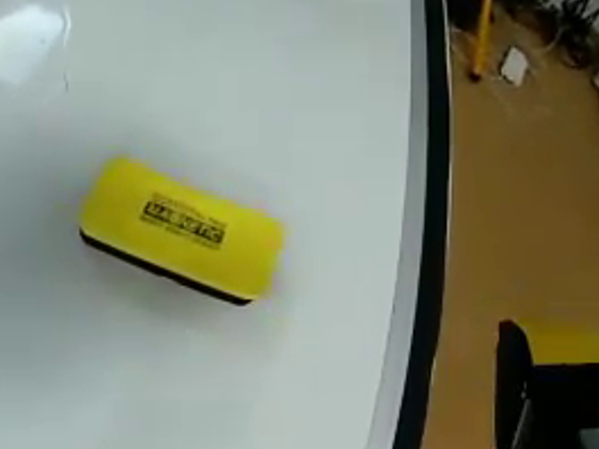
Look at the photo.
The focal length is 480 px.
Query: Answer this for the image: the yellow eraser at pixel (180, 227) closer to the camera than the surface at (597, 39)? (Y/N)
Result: Y.
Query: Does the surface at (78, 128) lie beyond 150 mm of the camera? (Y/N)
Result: Y.
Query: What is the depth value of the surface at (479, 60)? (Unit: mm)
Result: The camera is separated from the surface at (479, 60) by 1687 mm.
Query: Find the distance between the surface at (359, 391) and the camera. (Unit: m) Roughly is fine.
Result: From the viewpoint of this photo, the surface at (359, 391) is 0.28 m away.
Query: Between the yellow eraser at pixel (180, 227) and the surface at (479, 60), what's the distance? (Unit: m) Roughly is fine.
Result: Between the yellow eraser at pixel (180, 227) and the surface at (479, 60), the distance is 1.74 m.
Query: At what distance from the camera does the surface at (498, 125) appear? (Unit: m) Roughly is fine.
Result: Relative to the camera, the surface at (498, 125) sits at a depth of 1.68 m.
